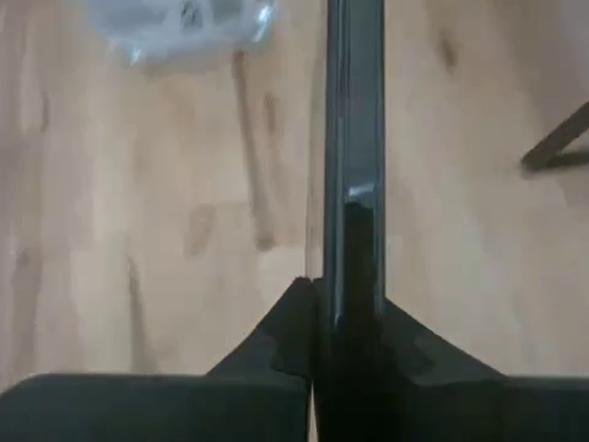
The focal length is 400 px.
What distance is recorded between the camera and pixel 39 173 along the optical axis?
0.229 metres

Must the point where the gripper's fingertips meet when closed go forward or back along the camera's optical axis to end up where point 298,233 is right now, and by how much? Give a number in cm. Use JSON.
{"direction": "forward", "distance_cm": 10.9}

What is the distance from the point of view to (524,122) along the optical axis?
0.238 meters

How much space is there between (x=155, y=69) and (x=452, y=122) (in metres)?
0.187

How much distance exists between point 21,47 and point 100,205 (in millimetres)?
132

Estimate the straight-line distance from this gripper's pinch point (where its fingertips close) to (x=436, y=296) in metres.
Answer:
0.121

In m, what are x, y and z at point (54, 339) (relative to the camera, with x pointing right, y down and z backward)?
(-0.124, 0.061, -0.201)

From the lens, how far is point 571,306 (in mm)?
207

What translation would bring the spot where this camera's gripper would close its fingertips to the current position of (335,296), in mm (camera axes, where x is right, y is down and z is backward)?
(-1, -7, 43)

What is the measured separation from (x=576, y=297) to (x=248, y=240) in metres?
0.175

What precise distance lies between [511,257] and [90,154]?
0.246 metres

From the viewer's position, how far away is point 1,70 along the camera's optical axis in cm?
25.1

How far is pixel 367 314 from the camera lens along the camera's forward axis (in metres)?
0.065

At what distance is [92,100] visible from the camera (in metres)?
0.244

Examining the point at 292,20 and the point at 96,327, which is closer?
the point at 96,327

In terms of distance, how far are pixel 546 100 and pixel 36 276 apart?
12.31 inches

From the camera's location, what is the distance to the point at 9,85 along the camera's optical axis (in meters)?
0.247

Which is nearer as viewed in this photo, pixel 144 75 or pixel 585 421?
pixel 585 421

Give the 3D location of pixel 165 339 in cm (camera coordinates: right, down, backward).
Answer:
(-6.6, 6.1, -20.1)

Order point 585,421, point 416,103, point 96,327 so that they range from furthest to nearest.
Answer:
1. point 416,103
2. point 96,327
3. point 585,421

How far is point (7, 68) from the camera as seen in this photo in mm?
252

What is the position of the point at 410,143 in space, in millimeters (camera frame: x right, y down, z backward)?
(68, -46, -235)

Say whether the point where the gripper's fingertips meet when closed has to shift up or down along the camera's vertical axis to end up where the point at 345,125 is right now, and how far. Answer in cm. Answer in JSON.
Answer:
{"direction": "up", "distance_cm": 3.5}

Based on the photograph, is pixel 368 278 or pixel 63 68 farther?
pixel 63 68

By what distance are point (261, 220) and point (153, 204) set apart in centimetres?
6.2

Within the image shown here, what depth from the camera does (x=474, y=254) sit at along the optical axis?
21.5 centimetres

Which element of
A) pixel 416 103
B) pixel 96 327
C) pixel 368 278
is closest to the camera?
pixel 368 278
